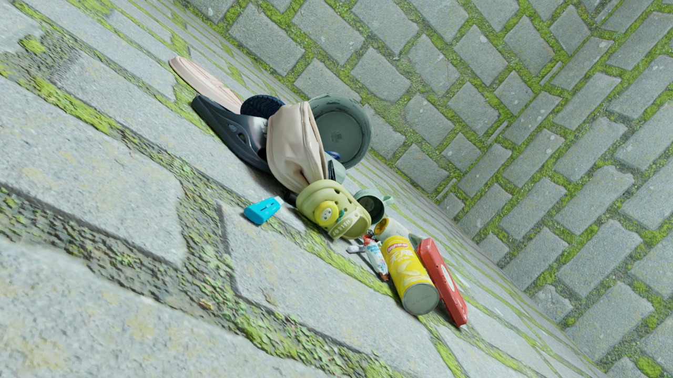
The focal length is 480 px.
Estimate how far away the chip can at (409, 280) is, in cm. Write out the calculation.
Edge pixels: (388, 237), (427, 313)
True span parallel to the image plane ≈ 17.4 cm
Apparent span = √((427 - 388)² + (313 - 237)²) = 85 px
Distance from the camera = focal length · true span / apparent span = 480 · 17.4 / 85 = 98.3 cm
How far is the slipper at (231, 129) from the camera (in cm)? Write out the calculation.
Edge pixels: (193, 99), (270, 173)
True span parallel to the image plane ≈ 22.3 cm
Apparent span = √((270 - 193)² + (173 - 99)²) = 107 px
Distance from the camera = focal length · true span / apparent span = 480 · 22.3 / 107 = 100.0 cm
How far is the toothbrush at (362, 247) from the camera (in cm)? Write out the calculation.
Edge pixels: (346, 250), (381, 245)
True span parallel to the image plane ≈ 7.5 cm
Apparent span = √((381 - 346)² + (250 - 245)²) = 35 px
Distance from the camera = focal length · true span / apparent span = 480 · 7.5 / 35 = 102.9 cm
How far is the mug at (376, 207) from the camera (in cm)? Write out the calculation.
Edge pixels: (360, 189), (380, 221)
True span parallel to the image plane ≈ 9.5 cm
Apparent span = √((380 - 360)² + (221 - 189)²) = 38 px
Distance from the camera = focal length · true span / apparent span = 480 · 9.5 / 38 = 120.0 cm
